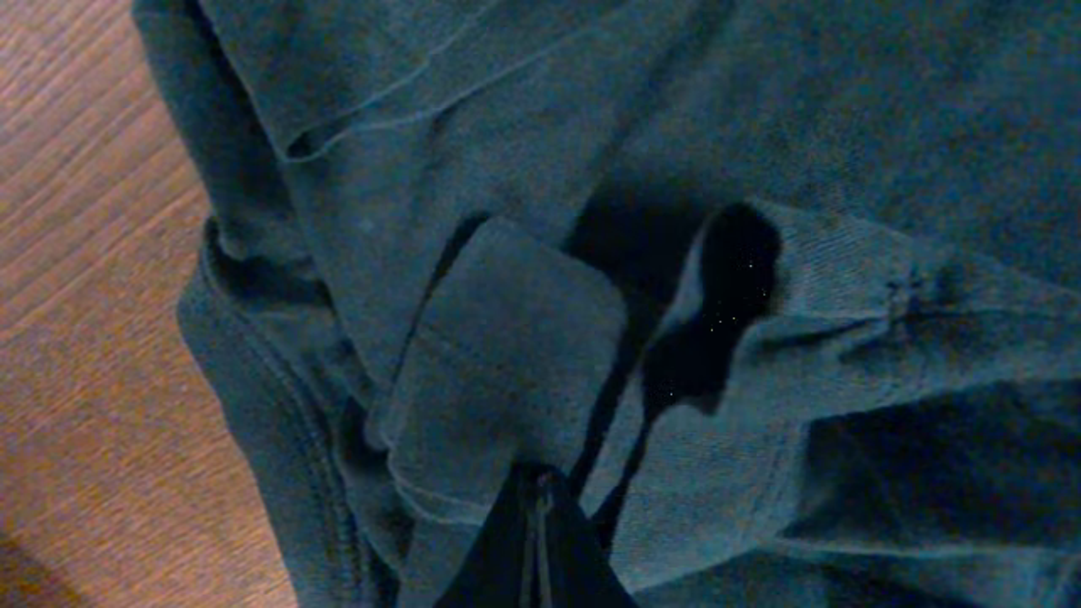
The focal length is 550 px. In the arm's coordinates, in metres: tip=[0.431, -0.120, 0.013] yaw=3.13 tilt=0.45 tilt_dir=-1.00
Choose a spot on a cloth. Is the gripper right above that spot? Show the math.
Cloth: at (644, 244)
Going straight down, the gripper lands at: (564, 458)
Error right in the picture ≈ 0.014 m
Error up in the picture ≈ 0.045 m
Picture right, in the arm's axes = (cos(yaw), sin(yaw)) = (cos(3.13), sin(3.13)) = (-1.000, 0.012)
Picture up, in the arm's axes = (-sin(yaw), cos(yaw)) = (-0.012, -1.000)
Move = error right * picture right + error up * picture up = 0.014 * (-1.000, 0.012) + 0.045 * (-0.012, -1.000) = (-0.015, -0.045) m
New position = tip + move = (0.431, -0.120) + (-0.015, -0.045) = (0.416, -0.165) m
Length of the move = sqrt((-0.015)^2 + (-0.045)^2) = 0.047 m
Lined up (within 0.02 m)? 0.047 >= 0.02, so no
